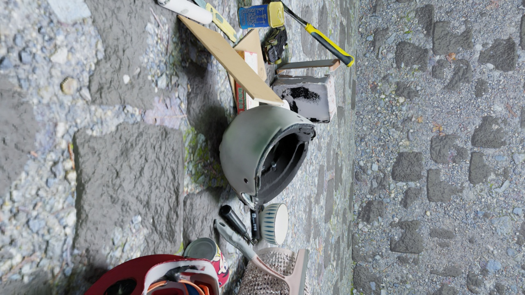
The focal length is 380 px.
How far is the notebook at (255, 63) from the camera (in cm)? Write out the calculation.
Edge pixels: (243, 37), (256, 106)
Actual size across the view ~ 17.8 cm
Size in the image = sqrt((256 - 243)**2 + (106 - 37)**2) = 70 px
Depth = focal length * actual size / size in the image = 380 * 17.8 / 70 = 96.6 cm
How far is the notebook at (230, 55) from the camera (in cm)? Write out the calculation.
Edge pixels: (178, 16), (283, 104)
Actual size across the view ~ 25.8 cm
Size in the image = sqrt((283 - 178)**2 + (104 - 16)**2) = 137 px
Depth = focal length * actual size / size in the image = 380 * 25.8 / 137 = 71.6 cm
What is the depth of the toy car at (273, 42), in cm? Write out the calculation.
Edge pixels: (279, 27), (271, 64)
Actual size across the view ~ 11.0 cm
Size in the image = sqrt((279 - 271)**2 + (64 - 27)**2) = 38 px
Depth = focal length * actual size / size in the image = 380 * 11.0 / 38 = 110.0 cm
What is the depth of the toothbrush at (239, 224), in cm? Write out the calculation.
Edge pixels: (221, 206), (254, 243)
Actual size across the view ~ 12.1 cm
Size in the image = sqrt((254 - 221)**2 + (243 - 206)**2) = 50 px
Depth = focal length * actual size / size in the image = 380 * 12.1 / 50 = 92.0 cm
